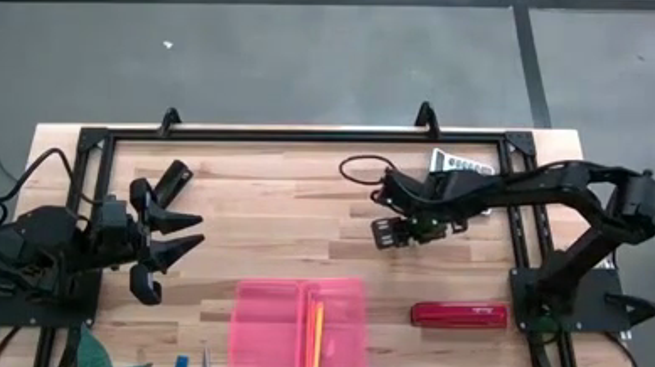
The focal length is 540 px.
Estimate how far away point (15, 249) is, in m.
0.763
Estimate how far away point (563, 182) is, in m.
0.706
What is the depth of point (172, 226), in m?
0.800
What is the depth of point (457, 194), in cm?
82.2
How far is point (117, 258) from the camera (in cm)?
76.3
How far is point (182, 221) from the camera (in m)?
0.790
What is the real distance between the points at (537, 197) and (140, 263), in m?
0.552
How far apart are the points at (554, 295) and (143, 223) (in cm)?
68.4
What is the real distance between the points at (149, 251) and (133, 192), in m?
0.104
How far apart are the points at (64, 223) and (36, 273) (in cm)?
13.1
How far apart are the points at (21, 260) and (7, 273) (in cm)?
14.8
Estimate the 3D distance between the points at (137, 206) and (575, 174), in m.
0.615
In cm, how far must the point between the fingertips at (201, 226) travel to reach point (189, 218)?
2.1
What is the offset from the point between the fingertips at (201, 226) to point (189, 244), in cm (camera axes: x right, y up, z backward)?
-1.6, -2.7, 0.8
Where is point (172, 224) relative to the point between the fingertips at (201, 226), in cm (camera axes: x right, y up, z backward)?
-4.5, 0.2, -1.5
